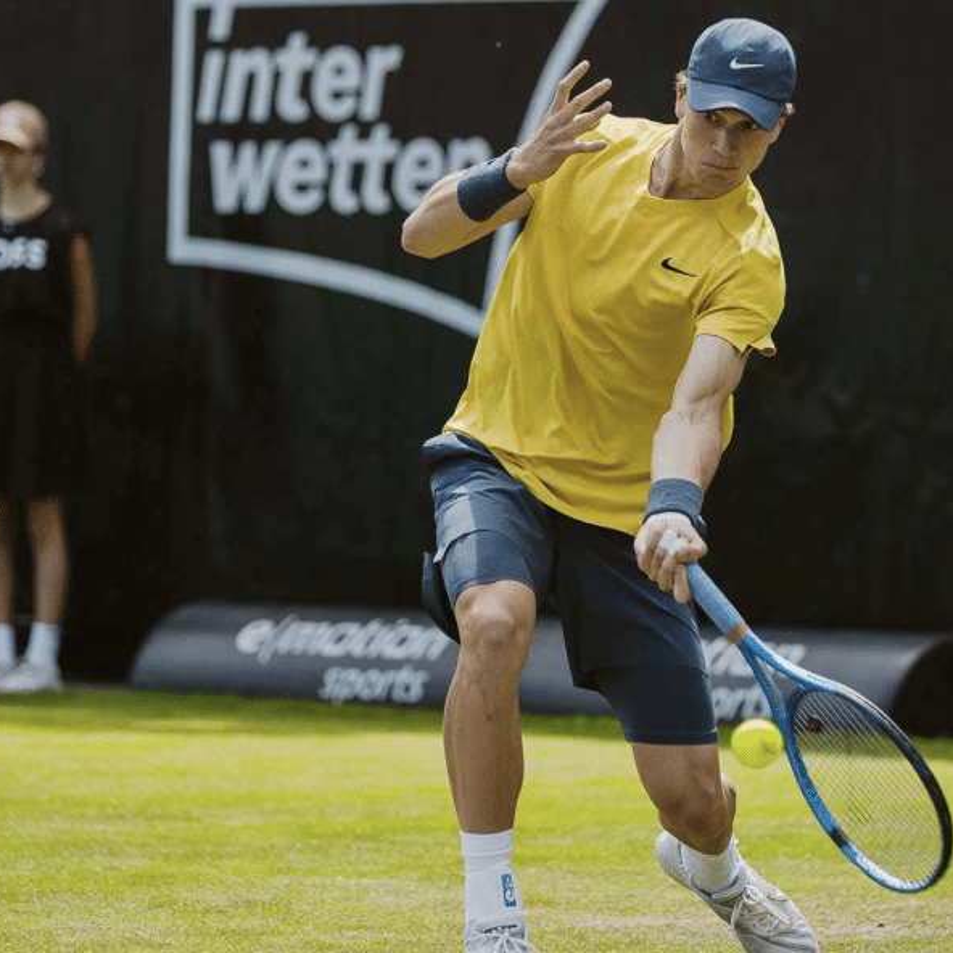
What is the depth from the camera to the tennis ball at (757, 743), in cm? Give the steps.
Edges: (730, 743), (783, 743)
Real span across the view: about 8.6 cm
Span in pixels = 783 - 730 = 53 px
Focal length: about 4330 px
Distance from the camera = focal length * real span / span in pixels = 4330 * 8.6 / 53 = 702.6 cm
